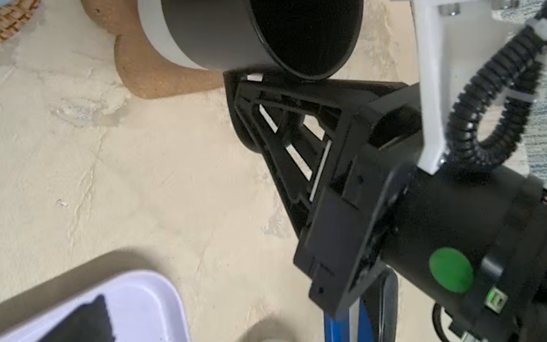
distance camera the spot at pixel (465, 185)
In inches, please.
Answer: 6.0 in.
does the spot at pixel (4, 293) sit further than 4 in away from the lens
Answer: Yes.
Determine the distance from the spot at pixel (29, 310) to the spot at pixel (183, 22). In inches, please.
Answer: 6.2 in.
